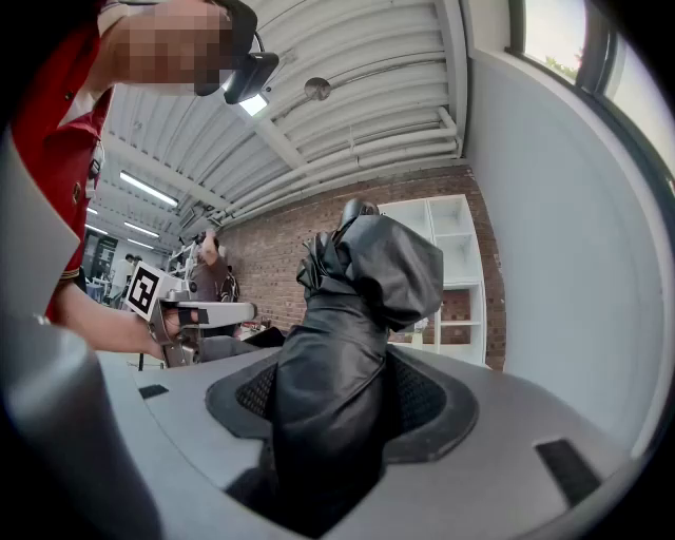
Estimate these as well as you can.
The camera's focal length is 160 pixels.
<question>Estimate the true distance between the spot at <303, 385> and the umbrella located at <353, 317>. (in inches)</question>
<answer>About 1.8 in.</answer>
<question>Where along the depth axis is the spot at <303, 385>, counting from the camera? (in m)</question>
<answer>About 0.070 m.</answer>
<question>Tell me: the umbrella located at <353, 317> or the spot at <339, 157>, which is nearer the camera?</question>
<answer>The umbrella located at <353, 317>.</answer>
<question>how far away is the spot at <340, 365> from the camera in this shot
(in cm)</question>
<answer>About 7.5 cm.</answer>
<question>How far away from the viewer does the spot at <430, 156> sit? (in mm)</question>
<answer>About 1315 mm.</answer>
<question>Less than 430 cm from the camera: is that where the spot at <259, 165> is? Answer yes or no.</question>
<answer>Yes.</answer>
